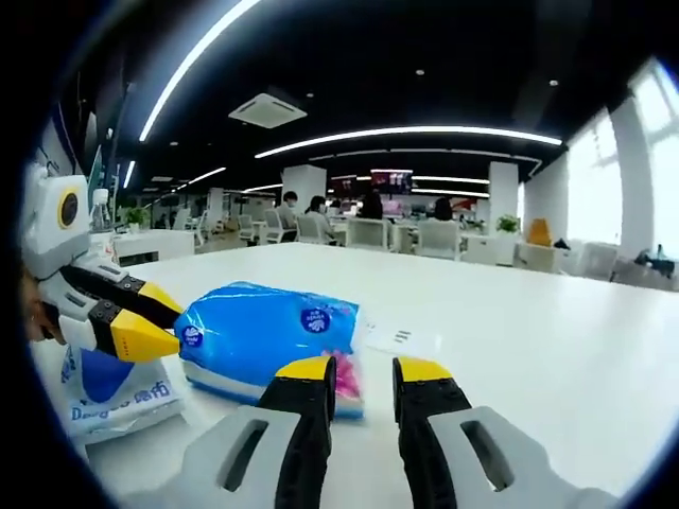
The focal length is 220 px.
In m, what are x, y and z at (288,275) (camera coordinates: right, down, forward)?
(-0.157, 0.036, 0.473)

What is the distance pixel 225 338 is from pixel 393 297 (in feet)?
0.942

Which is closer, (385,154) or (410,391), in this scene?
(410,391)

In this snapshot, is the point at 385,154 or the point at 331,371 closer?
the point at 331,371

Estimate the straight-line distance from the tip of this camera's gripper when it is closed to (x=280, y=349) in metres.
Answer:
0.062

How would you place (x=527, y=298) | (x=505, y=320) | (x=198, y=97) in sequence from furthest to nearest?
(x=198, y=97) → (x=527, y=298) → (x=505, y=320)

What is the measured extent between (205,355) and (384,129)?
4095 mm

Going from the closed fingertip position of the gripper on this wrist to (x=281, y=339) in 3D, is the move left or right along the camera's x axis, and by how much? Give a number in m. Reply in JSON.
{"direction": "left", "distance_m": 0.063}

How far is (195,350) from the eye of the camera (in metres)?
0.112

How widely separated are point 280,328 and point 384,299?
240 mm

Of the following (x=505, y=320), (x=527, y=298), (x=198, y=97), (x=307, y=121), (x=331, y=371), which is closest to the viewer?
(x=331, y=371)

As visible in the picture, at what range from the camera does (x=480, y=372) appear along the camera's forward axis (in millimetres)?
165

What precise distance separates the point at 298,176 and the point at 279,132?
1130mm

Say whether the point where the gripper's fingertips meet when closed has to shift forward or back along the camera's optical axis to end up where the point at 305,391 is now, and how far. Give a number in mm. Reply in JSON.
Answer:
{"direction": "back", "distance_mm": 55}

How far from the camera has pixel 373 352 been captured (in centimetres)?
20.8

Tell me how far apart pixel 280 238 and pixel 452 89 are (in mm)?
3344

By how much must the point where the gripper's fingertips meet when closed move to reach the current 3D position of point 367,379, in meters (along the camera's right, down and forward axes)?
(-0.006, 0.044, 0.039)

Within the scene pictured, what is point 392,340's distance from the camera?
0.759ft

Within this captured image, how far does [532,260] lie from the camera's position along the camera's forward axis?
2572 mm

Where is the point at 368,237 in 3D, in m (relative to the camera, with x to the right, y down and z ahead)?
(0.091, -0.240, 2.540)

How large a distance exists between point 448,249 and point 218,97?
3.950 metres

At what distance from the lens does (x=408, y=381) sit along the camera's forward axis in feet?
0.258

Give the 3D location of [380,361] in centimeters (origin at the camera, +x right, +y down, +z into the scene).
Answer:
(1.8, 9.5, 19.4)

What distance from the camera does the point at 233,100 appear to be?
2.372 meters

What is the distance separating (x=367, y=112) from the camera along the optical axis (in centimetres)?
316.2

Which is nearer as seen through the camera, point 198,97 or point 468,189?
point 198,97

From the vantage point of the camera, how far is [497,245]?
2.779m
